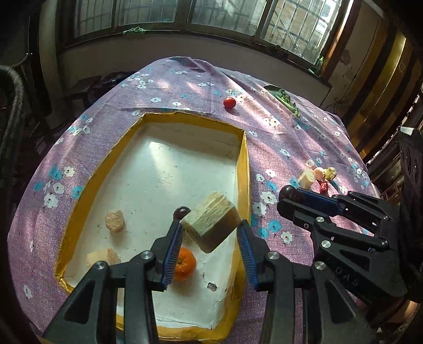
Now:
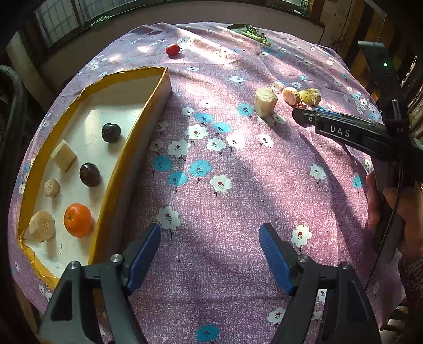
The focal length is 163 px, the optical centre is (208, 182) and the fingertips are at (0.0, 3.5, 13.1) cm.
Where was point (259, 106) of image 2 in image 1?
[304, 183]
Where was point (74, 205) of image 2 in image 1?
[185, 251]
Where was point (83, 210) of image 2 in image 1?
[191, 256]
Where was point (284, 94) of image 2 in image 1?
[315, 172]
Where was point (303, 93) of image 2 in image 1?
[326, 172]
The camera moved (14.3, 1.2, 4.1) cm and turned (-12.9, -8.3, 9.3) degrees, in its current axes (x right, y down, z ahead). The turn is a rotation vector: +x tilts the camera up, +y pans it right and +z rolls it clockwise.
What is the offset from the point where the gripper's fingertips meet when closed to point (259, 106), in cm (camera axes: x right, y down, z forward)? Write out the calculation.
In image 1: (304, 183)
Lens distortion: too large to triangulate
Depth ≈ 18.7 cm
Right of the camera ≈ 6.5 cm
Down from the camera ≈ -9.7 cm
From the fingertips = (right, down, depth) − fingertips = (6.5, -9.7, 18.7) − (0.0, 3.5, 13.1) = (6.5, -13.2, 5.6) cm
Would the fingertips close on that exact spot? no
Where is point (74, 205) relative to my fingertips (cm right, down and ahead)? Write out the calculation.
In image 1: (185, 251)
Lens distortion: too large to triangulate
Depth ≈ 12.4 cm
Right of the camera ≈ -13.8 cm
Down from the camera ≈ 2.4 cm
From the fingertips = (right, down, depth) − fingertips = (-13.8, 2.4, 12.4) − (0.0, 3.5, 13.1) = (-13.8, -1.1, -0.7) cm
Would the fingertips close on that exact spot? no
